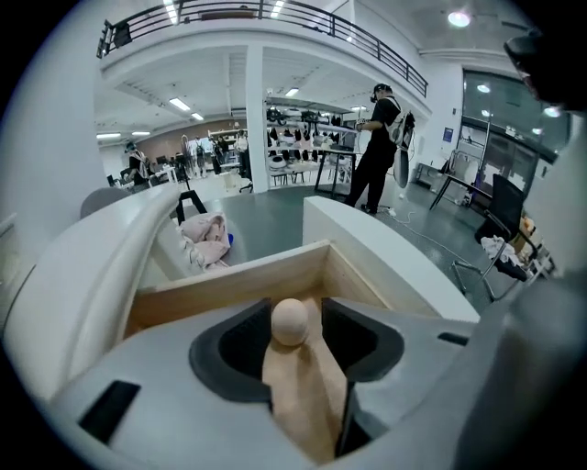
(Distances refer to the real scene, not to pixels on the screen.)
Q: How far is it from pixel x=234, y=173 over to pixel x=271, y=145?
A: Around 164 centimeters.
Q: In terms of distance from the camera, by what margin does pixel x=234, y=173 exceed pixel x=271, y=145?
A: Around 107 centimeters.
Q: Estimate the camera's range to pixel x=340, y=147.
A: Around 172 centimeters.
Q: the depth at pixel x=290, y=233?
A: Around 135 centimeters.
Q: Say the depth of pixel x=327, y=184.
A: Around 277 centimeters.
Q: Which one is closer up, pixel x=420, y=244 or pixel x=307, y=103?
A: Pixel x=420, y=244.
